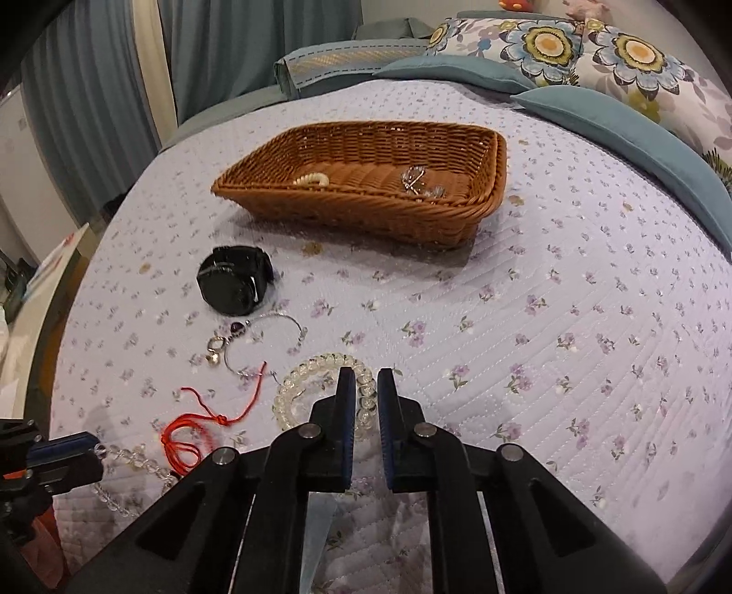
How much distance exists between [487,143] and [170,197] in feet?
1.634

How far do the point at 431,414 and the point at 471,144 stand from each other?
285 mm

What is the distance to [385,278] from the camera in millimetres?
213

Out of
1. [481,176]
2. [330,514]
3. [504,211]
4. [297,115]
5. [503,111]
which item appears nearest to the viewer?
[330,514]

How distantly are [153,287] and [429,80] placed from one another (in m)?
0.942

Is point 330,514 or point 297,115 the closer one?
point 330,514

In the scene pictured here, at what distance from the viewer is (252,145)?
19.51 inches

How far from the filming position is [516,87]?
49.2 centimetres

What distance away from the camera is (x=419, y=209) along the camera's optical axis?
0.169 metres

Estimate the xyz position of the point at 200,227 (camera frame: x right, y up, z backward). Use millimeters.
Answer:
(-205, 97, -298)

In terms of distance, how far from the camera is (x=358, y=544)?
0.321 ft

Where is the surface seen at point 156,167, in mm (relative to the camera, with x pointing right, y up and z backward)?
(-614, 406, -585)

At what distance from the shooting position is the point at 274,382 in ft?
0.544

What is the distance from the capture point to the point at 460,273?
20.5cm

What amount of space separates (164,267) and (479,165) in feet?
1.204

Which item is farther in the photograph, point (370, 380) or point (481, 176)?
point (481, 176)

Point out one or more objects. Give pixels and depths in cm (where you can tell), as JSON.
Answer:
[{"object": "black watch", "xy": [234, 283], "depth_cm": 18.8}, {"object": "silver chain bracelet", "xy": [266, 343]}, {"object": "red cord", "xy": [222, 420]}, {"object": "brown wicker basket", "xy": [366, 151], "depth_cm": 32.3}, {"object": "flowered quilt", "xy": [549, 320], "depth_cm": 16.4}]

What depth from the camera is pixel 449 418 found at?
0.137m
